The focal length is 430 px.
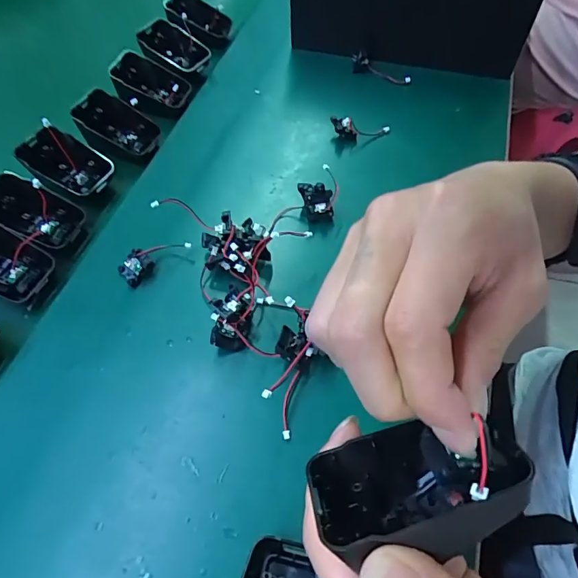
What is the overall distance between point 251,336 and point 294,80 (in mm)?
296

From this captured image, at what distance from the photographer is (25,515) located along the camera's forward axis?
235 mm

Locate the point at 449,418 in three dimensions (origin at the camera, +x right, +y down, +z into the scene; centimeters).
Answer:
(4.8, 3.9, 12.9)

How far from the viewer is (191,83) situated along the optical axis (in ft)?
1.463

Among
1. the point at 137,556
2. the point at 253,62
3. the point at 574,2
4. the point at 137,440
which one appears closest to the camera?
the point at 137,556

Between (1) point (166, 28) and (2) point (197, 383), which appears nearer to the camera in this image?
(2) point (197, 383)

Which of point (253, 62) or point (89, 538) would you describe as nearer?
point (89, 538)

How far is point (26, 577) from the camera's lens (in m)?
0.220

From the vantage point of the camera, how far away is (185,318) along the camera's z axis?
0.298 metres

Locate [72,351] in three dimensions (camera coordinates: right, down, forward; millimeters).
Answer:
(-146, 42, 294)

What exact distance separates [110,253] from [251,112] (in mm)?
194

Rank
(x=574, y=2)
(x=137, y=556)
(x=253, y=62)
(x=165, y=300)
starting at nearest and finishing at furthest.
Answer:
(x=137, y=556) → (x=165, y=300) → (x=253, y=62) → (x=574, y=2)

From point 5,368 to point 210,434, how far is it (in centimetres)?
15.5

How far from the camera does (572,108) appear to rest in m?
0.847

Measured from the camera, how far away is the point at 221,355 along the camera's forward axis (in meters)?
0.285

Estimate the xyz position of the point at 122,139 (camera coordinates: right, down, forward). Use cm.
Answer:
(-15.6, -14.0, 40.9)

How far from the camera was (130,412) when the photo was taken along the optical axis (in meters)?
0.264

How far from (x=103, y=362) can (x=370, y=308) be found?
0.705 ft

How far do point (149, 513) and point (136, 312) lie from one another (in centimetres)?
13.0

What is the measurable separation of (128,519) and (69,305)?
0.161 m

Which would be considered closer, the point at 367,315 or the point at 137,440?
the point at 367,315

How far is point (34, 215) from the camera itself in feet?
1.152

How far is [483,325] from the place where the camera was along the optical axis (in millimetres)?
151
